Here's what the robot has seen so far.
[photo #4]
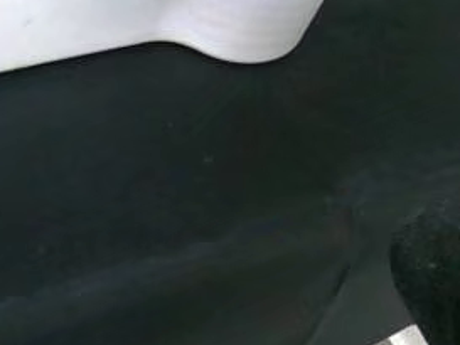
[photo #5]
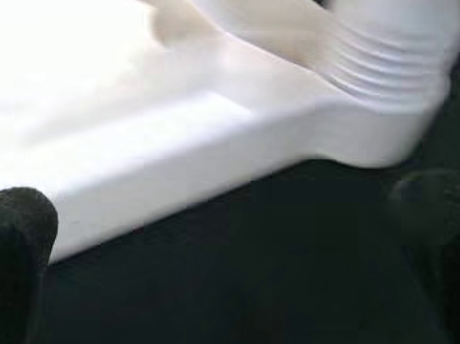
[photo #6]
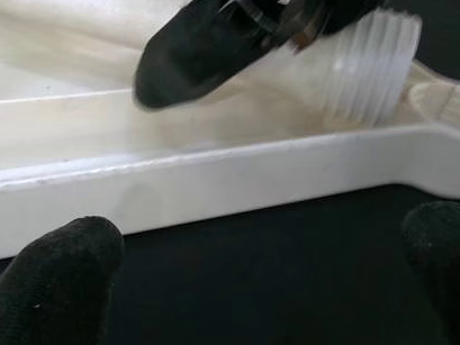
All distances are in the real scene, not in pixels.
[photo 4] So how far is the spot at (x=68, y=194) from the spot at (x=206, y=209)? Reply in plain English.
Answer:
The distance from the spot at (x=68, y=194) to the spot at (x=206, y=209) is 4.7 cm.
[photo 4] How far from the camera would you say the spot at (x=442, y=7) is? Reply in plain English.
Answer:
Judging by eye, the spot at (x=442, y=7) is 34.0 cm from the camera.
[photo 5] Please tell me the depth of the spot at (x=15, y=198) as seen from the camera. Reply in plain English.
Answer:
The depth of the spot at (x=15, y=198) is 9.0 cm.
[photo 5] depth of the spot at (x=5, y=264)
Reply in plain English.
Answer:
The z-distance from the camera to the spot at (x=5, y=264) is 7.8 cm.
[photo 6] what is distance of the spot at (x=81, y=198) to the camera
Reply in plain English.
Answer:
From the lens, the spot at (x=81, y=198) is about 17.3 cm away.
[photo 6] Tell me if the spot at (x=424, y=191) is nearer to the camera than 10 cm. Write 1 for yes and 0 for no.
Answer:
0
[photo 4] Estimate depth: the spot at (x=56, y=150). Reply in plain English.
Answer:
The distance from the camera to the spot at (x=56, y=150) is 22.9 cm.
